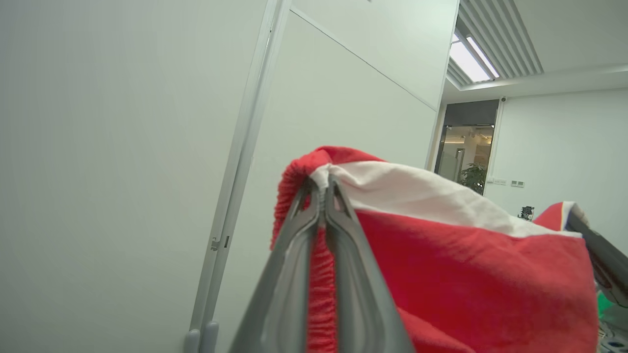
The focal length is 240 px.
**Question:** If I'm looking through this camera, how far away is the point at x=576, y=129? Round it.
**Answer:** 103 in.

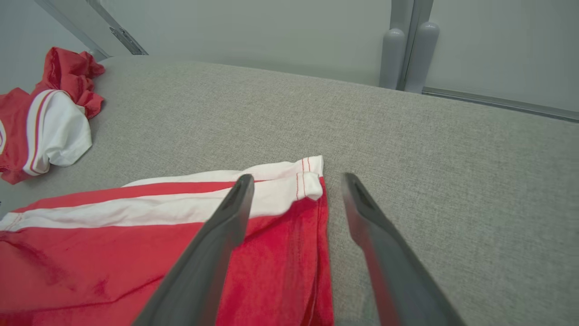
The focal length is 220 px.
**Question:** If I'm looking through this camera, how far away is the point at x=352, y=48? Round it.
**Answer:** 19 in.

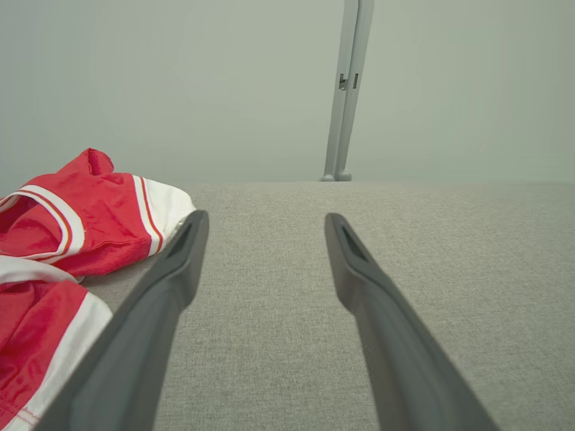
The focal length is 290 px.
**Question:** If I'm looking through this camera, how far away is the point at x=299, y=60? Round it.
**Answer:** 25 in.

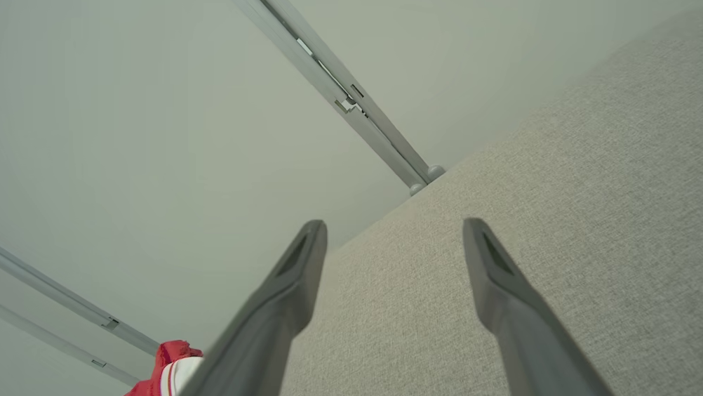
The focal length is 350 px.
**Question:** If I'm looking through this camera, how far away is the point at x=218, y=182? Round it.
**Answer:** 32 in.

